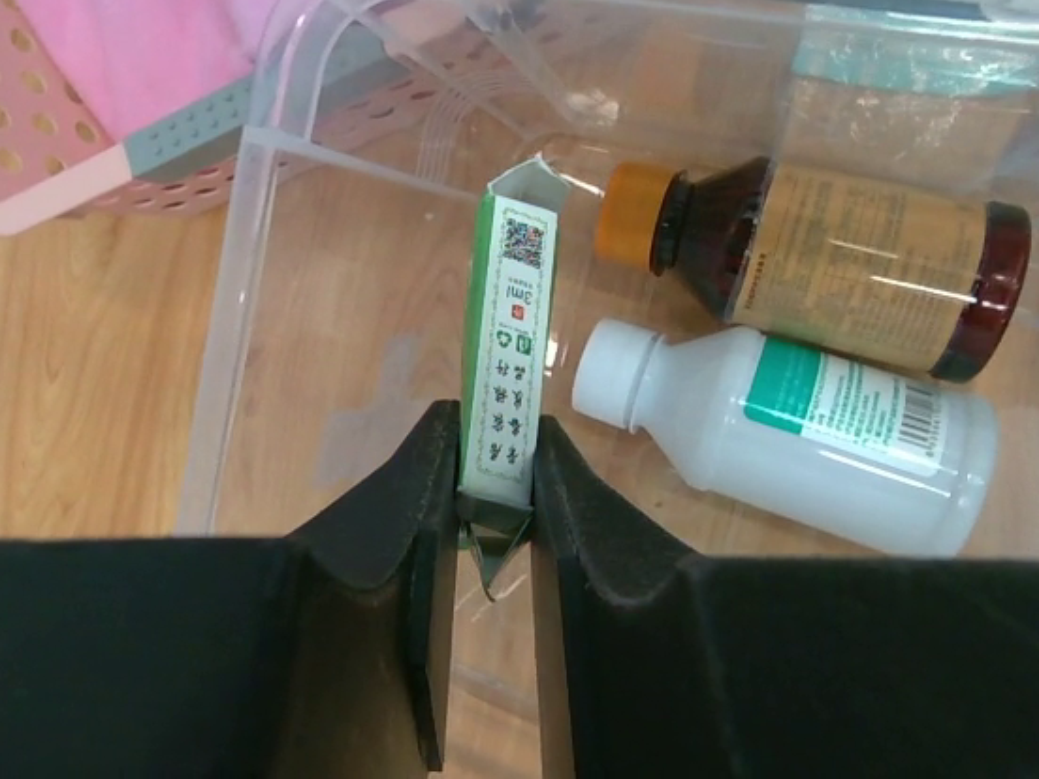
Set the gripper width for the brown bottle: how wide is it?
Somewhere near 41 mm.
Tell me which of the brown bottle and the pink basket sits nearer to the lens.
Pretty sure it's the brown bottle.
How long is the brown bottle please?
Around 98 mm long.
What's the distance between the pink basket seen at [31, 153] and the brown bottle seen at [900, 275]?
Somewhere around 257 mm.
